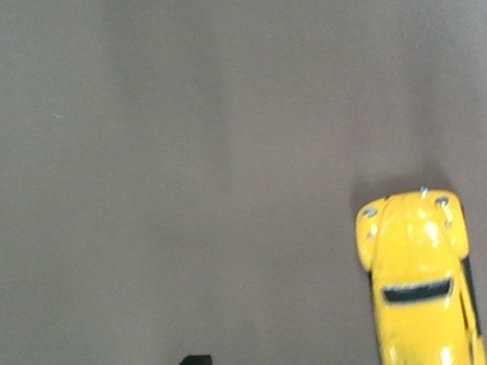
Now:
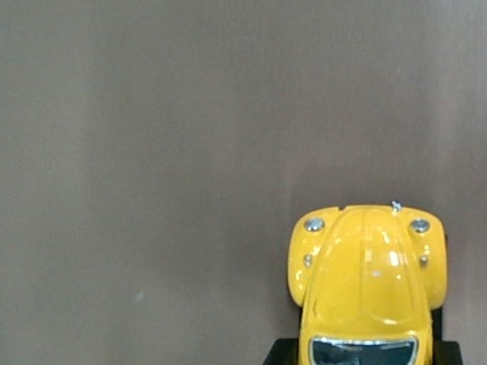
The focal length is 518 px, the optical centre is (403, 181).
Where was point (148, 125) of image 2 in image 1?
[263, 285]
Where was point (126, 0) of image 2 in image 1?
[234, 206]
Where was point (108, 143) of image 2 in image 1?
[239, 300]
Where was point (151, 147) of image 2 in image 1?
[267, 298]
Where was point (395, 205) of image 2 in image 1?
moved
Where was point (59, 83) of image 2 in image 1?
[200, 266]
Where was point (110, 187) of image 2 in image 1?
[244, 328]
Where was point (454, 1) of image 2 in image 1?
[454, 171]
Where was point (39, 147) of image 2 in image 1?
[194, 309]
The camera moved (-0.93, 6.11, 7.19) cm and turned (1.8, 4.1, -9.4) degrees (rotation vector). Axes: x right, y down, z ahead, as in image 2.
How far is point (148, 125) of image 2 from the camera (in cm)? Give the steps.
In image 1: (263, 285)
Lens distortion: small
Corrected for the turn = (263, 285) rotated by (-1.8, -4.1, 9.4) degrees = (204, 276)
Disparity in y = 276 - 125 = 151 px
Pixels from centre = 276 - 181 = 95 px
Depth = (focal length * move down - pixels from centre * move ahead) / disparity = (518 * 6.11 - 95 * 7.19) / 151 = (3164.98 - 683.05) / 151 = 2481.93 / 151 = 16.4 cm
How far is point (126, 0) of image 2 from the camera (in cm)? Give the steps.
In image 1: (234, 206)
Lens distortion: small
Corrected for the turn = (234, 206) rotated by (-1.8, -4.1, 9.4) degrees = (189, 191)
Disparity in y = 191 - 0 = 191 px
Pixels from centre = 191 - 181 = 10 px
Depth = (focal length * move down - pixels from centre * move ahead) / disparity = (518 * 6.11 - 10 * 7.19) / 191 = (3164.98 - 71.9) / 191 = 3093.08 / 191 = 16.2 cm
